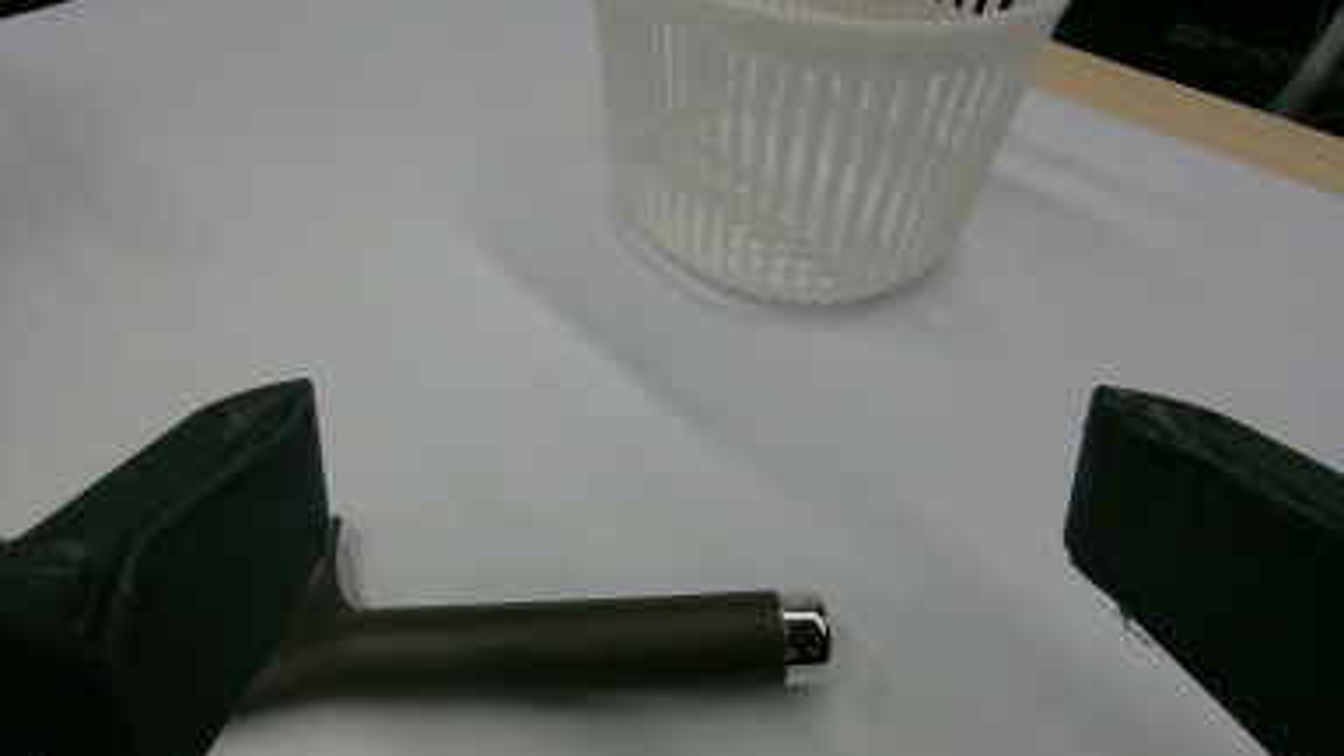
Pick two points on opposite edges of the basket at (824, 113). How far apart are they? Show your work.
Actual size ≈ 11.7 cm
Edges: (607, 124), (1006, 124)
Apparent size = 1006 - 607 = 399 px
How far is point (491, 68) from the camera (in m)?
0.362
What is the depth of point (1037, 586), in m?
0.177
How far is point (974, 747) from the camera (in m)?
0.154
